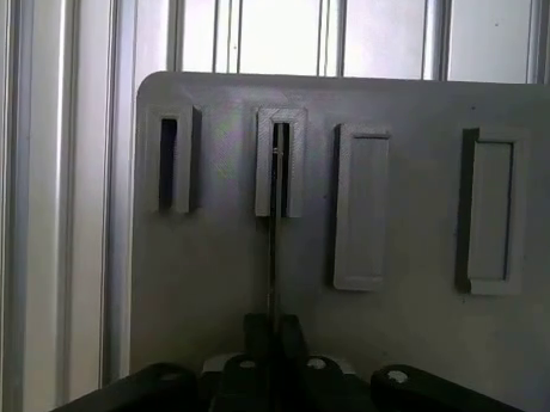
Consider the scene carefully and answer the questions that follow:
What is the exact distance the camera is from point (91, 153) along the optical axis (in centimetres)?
17.6

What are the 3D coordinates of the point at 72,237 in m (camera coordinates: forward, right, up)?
(0.178, -0.079, -0.012)

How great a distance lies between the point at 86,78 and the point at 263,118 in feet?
0.249

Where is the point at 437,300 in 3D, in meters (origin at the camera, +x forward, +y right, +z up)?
(0.179, 0.059, -0.034)

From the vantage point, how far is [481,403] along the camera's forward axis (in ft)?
0.313

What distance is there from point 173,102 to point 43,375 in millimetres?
119

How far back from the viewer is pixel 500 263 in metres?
0.171

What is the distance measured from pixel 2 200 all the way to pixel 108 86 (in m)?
0.061

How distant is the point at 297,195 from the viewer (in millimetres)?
150

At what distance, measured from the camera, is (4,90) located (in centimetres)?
17.1

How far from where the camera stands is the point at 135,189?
0.171 metres

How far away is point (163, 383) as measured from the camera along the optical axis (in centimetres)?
9.7

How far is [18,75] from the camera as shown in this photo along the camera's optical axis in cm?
17.3

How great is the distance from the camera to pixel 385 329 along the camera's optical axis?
0.178 metres

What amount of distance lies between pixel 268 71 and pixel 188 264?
0.257 feet

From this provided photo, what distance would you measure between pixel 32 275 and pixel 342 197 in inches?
4.80

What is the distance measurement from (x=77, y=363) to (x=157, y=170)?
0.090 meters

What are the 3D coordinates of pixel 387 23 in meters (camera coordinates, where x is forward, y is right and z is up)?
(0.179, 0.043, 0.069)
